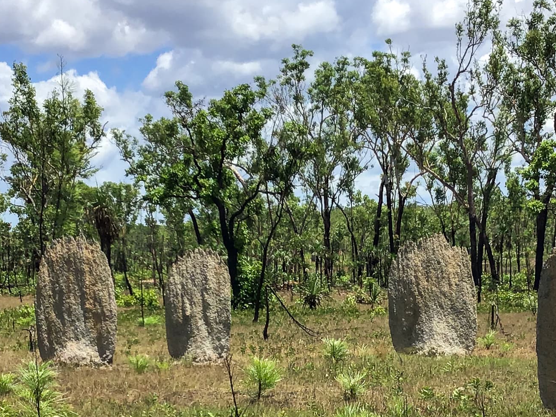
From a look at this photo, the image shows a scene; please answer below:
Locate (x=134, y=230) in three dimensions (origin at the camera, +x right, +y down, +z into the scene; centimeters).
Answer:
(-1406, 210, 7379)

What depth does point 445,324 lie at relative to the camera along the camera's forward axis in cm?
1586

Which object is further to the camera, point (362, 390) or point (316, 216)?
point (316, 216)

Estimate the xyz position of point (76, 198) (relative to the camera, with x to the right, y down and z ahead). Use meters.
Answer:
(-11.01, -0.57, 41.36)

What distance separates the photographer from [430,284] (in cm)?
1602

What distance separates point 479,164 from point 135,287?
22.7 m

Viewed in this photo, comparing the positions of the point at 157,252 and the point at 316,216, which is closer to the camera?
the point at 316,216

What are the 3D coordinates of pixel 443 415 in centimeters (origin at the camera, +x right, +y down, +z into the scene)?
(218, 272, 979)

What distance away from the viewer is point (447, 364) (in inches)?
548

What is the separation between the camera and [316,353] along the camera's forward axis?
53.7 ft

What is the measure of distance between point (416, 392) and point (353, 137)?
31.5 meters

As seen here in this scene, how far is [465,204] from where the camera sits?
120 feet

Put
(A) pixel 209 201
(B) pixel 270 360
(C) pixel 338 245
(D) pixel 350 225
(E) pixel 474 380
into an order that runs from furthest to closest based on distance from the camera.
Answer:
(C) pixel 338 245, (D) pixel 350 225, (A) pixel 209 201, (B) pixel 270 360, (E) pixel 474 380

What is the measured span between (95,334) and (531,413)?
28.9 ft

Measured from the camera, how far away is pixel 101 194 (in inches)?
1363

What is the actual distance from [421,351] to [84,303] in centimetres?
702

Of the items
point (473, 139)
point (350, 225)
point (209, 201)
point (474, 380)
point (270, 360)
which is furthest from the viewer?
point (350, 225)

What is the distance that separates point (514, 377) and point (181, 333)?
655 cm

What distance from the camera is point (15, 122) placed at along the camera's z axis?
111ft

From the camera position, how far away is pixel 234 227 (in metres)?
31.2

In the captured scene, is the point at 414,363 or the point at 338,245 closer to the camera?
the point at 414,363

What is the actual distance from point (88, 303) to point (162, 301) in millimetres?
19938

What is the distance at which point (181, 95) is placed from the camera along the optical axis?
35.4 meters
